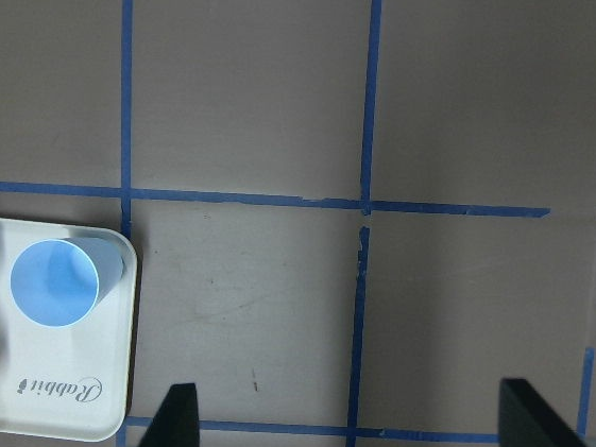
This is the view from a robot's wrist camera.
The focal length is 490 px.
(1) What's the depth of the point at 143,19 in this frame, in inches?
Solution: 18.8 inches.
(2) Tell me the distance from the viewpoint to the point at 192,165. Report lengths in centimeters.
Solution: 49.3 centimeters.
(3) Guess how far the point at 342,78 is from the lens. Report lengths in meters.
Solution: 0.479 meters.
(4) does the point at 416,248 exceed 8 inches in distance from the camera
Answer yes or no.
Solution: Yes.
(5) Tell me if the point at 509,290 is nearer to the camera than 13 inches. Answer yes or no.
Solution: No.
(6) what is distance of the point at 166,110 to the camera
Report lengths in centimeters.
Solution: 48.7 centimeters.
